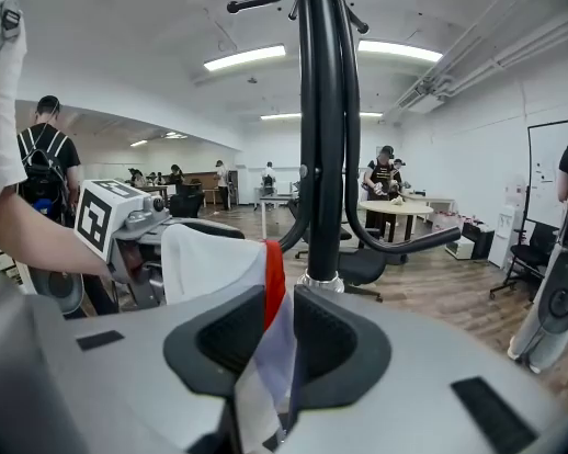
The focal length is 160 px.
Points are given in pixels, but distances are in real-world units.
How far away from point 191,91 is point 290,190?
3207 millimetres

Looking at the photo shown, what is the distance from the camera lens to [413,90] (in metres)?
2.214

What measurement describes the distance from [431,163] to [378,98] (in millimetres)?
2234

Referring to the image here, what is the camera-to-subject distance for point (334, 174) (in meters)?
0.141

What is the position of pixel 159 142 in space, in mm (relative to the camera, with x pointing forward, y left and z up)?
(4716, 4547, 2970)

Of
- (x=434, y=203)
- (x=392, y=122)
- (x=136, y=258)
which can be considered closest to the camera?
(x=136, y=258)

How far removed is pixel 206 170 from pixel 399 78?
600.9 cm

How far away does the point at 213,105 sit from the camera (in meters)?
3.538

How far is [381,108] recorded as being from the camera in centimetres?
379.0

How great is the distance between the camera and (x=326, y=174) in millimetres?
142

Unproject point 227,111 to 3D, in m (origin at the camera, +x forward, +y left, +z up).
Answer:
(4.181, 1.722, 3.467)

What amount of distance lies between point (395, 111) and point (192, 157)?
660.0 centimetres

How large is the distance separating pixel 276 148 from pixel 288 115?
1.387 meters

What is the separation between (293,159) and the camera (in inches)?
206.65

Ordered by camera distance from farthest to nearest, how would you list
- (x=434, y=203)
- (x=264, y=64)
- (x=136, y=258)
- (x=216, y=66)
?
(x=434, y=203) > (x=264, y=64) > (x=216, y=66) > (x=136, y=258)

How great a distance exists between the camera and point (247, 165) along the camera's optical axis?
541.1 cm

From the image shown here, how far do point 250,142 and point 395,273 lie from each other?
17.727 ft

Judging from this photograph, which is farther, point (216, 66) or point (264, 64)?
point (264, 64)

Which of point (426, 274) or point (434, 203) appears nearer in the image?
point (426, 274)

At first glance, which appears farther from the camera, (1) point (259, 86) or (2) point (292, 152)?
(2) point (292, 152)

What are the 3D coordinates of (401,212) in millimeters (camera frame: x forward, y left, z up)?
(1664, -1330, 138)

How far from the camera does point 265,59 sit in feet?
7.383

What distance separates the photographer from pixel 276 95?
3.648 meters
